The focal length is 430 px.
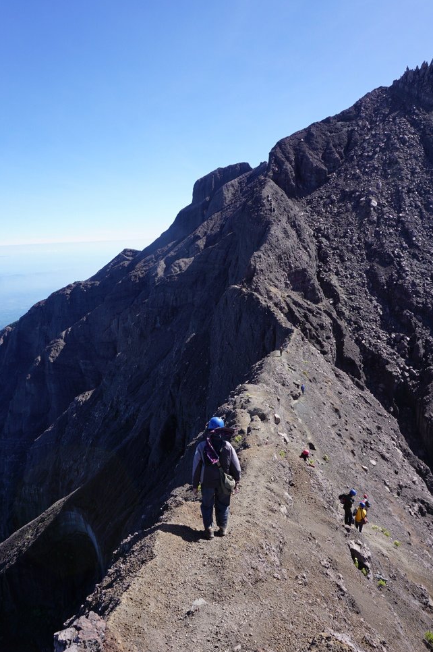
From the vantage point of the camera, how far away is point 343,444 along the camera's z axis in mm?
17848

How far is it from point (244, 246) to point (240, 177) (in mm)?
38264

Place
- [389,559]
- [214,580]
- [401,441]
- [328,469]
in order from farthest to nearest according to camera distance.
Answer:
[401,441] > [328,469] > [389,559] > [214,580]

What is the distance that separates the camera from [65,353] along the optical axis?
223 ft

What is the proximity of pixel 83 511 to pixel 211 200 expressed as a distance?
54.4 metres

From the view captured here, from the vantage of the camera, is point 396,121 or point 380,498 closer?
point 380,498

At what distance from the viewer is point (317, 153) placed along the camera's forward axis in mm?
48279

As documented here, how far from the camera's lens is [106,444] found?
38253 mm

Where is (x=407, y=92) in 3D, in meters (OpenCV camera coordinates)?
(22.62, -27.65, 50.45)

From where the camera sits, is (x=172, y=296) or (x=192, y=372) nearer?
(x=192, y=372)

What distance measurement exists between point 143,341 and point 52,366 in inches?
1095

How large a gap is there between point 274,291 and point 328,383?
8.74 metres

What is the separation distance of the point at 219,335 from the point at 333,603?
906 inches

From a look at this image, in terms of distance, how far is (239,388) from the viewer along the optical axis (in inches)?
675

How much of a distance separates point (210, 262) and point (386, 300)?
55.4ft

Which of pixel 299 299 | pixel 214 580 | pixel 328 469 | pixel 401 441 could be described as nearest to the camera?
pixel 214 580

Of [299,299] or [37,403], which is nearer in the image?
[299,299]

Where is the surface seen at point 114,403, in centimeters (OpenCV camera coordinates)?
(-1053, 802, 4374)

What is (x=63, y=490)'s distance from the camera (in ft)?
145

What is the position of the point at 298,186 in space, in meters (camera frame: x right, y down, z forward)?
(8.86, -15.07, 46.05)

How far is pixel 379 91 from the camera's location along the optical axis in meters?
52.9

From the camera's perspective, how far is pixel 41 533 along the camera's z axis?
30520 millimetres

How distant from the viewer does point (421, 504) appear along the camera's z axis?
18.7m
